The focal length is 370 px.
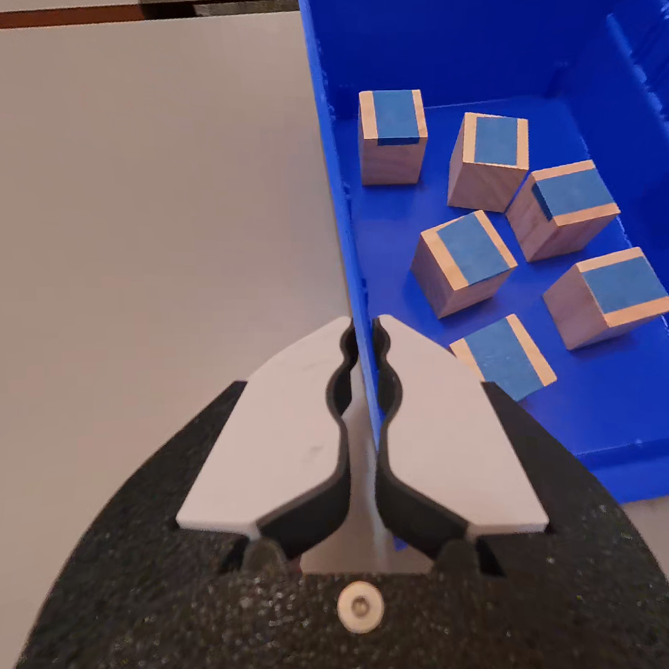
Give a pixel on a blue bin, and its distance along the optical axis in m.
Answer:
(448, 27), 0.239 m

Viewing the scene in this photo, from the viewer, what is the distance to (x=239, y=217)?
261 mm

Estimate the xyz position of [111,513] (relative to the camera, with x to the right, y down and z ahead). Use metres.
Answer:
(-0.038, 0.031, 0.066)

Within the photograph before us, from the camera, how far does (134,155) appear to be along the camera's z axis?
28.2 centimetres

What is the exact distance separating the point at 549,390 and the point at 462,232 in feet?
0.338

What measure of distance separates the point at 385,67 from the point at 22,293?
272mm

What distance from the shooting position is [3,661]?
179mm

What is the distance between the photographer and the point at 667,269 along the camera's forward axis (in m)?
0.210

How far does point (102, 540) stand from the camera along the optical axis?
0.062 metres

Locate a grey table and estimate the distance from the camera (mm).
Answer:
(111, 195), 271 mm

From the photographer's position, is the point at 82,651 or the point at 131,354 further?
the point at 131,354

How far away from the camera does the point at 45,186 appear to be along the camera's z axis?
0.905 ft

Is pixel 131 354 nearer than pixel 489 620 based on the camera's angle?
No

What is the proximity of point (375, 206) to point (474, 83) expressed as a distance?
0.122 meters

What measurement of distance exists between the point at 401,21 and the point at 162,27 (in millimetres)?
210

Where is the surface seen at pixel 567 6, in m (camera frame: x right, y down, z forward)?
(0.148, -0.205, 0.232)

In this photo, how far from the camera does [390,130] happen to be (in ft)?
0.746

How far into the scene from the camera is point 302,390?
0.092m
